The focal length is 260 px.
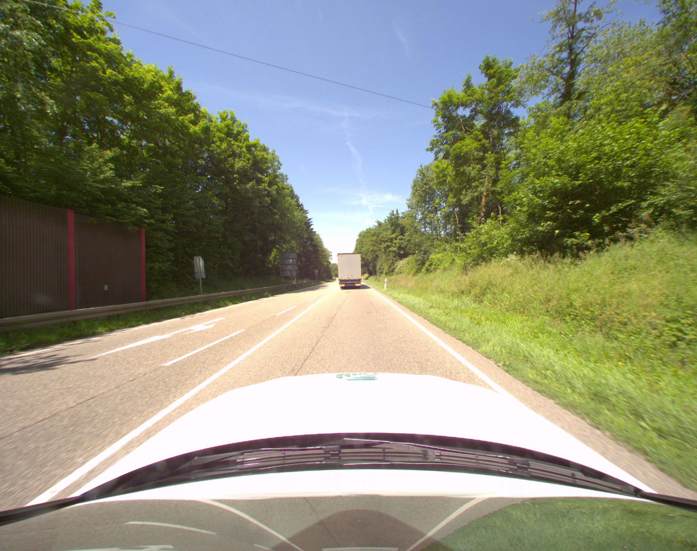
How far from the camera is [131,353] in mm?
5582

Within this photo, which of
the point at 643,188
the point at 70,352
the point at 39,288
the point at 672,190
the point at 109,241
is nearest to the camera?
the point at 70,352

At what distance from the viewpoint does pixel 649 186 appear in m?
7.54

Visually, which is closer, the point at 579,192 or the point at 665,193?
the point at 665,193

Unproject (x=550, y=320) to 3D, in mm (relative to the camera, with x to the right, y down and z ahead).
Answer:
(4980, 1162, 6581)

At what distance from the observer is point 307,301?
16.2 m

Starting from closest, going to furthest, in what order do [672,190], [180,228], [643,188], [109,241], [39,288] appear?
[672,190] → [643,188] → [39,288] → [109,241] → [180,228]

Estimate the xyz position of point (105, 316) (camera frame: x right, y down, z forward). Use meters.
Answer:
(-9.95, 1.69, 10.48)

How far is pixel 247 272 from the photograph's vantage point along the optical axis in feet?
100

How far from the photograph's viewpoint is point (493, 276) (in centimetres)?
1058

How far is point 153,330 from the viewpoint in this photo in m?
8.19

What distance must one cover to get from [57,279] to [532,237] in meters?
18.1

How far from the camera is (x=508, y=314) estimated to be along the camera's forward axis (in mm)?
7926

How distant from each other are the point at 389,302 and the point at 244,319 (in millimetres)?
7654

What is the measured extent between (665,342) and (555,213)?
6.09m

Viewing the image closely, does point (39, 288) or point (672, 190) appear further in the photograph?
point (39, 288)

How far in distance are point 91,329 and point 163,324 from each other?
1.82 metres

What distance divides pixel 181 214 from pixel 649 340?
21.7m

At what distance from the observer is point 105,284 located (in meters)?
10.6

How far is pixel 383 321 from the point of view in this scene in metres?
8.50

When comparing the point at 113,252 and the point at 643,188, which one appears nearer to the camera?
the point at 643,188

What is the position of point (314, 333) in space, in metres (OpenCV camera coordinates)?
(-1.04, 1.56, 6.98)

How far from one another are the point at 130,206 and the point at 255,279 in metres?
19.4
